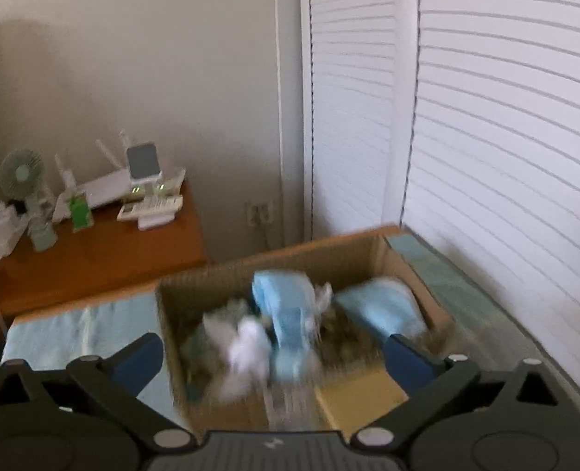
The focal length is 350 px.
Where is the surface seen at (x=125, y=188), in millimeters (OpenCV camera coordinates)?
(-361, -108, 699)

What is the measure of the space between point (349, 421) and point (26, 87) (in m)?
0.909

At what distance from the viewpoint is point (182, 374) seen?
0.265 m

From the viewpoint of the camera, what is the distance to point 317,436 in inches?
2.31

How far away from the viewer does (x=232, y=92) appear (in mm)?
814

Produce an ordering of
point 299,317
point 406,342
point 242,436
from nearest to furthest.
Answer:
point 242,436 → point 406,342 → point 299,317

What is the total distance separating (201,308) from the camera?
1.027 ft

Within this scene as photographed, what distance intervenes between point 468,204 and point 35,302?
657 millimetres

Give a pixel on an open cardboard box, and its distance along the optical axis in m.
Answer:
[203,286], 0.305 m

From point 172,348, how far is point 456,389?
0.221 metres

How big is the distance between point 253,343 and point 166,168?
66.0 centimetres

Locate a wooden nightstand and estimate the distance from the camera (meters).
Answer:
[101, 259], 0.535 meters

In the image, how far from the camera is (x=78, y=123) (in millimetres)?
694

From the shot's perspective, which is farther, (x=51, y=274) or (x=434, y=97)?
(x=51, y=274)

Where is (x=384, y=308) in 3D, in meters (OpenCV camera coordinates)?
(0.080, 0.060, 0.279)

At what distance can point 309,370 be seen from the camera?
237mm

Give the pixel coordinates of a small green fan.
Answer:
(21, 172)

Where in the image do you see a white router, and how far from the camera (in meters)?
[110,189], 0.697 meters

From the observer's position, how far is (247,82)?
2.671ft

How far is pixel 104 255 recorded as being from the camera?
0.545 m

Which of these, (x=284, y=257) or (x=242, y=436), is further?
(x=284, y=257)
